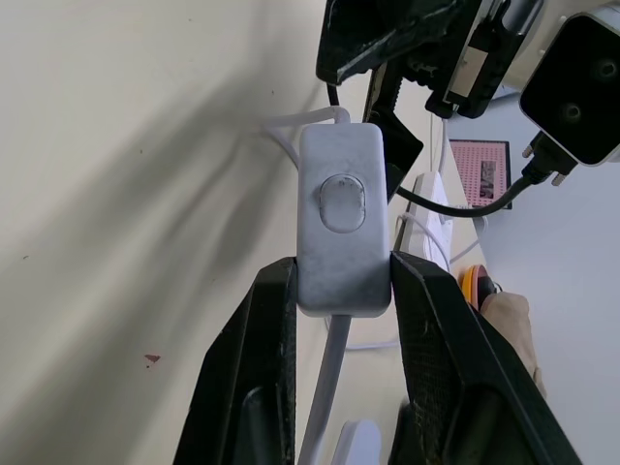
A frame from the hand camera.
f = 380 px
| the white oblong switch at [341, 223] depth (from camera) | 96 mm. |
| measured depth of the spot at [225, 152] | 205 mm. |
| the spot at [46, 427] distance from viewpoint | 120 mm. |
